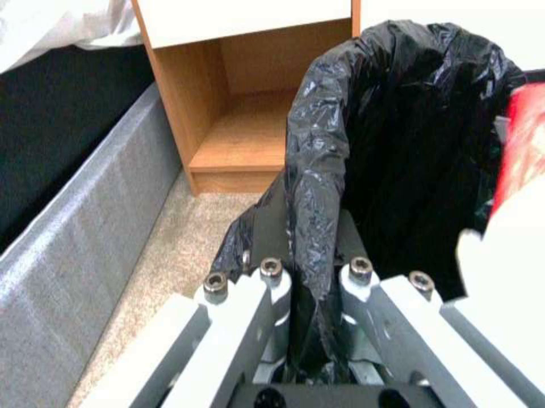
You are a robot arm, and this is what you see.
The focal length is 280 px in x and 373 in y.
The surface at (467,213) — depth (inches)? 7.8
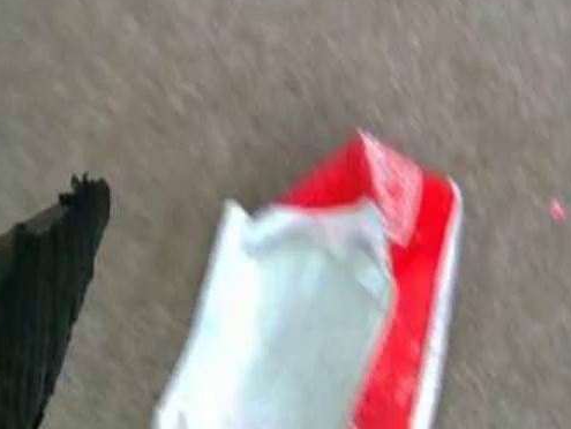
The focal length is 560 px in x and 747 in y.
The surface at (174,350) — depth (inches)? 8.4
